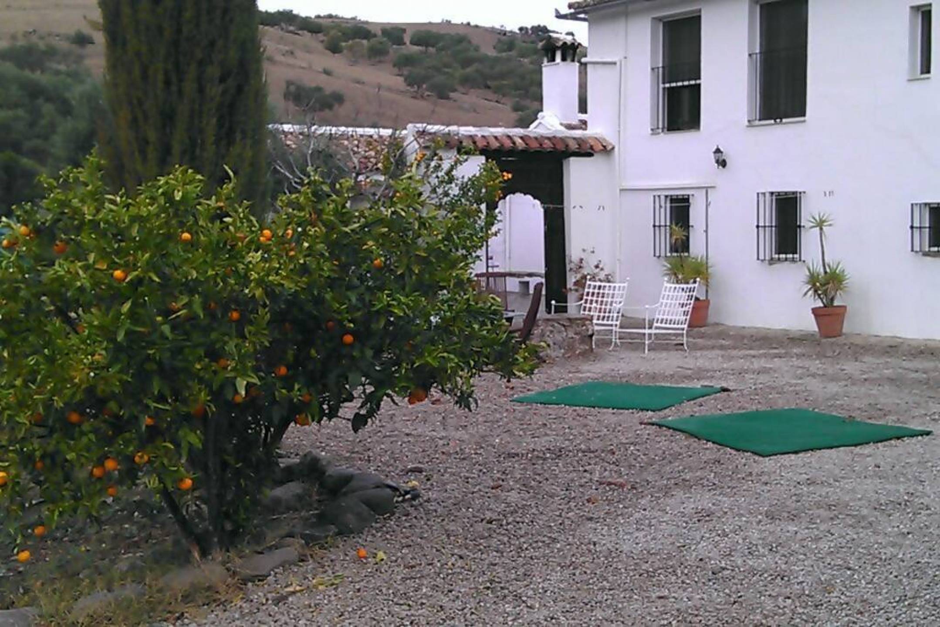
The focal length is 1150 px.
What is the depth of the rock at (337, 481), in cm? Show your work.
Edge pixels: (326, 493), (350, 469)
Physical span ≈ 20.0 cm
Apparent span = √((350 - 326)² + (493 - 469)²) = 34 px
Distance from the camera = focal length × physical span / apparent span = 1150 × 20.0 / 34 = 676.5 cm
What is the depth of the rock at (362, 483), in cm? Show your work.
Edge pixels: (340, 491), (385, 482)
Physical span ≈ 26.8 cm
Apparent span = √((385 - 340)² + (491 - 482)²) = 46 px
Distance from the camera = focal length × physical span / apparent span = 1150 × 26.8 / 46 = 670.0 cm
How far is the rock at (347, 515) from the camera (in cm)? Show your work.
Edge pixels: (319, 515), (375, 515)
Physical span ≈ 30.0 cm
Apparent span = 375 - 319 = 56 px
Distance from the camera = focal length × physical span / apparent span = 1150 × 30.0 / 56 = 616.1 cm
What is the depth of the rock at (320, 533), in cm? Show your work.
Edge pixels: (299, 537), (336, 529)
Physical span ≈ 19.4 cm
Apparent span = √((336 - 299)² + (537 - 529)²) = 38 px
Distance from the camera = focal length × physical span / apparent span = 1150 × 19.4 / 38 = 587.1 cm
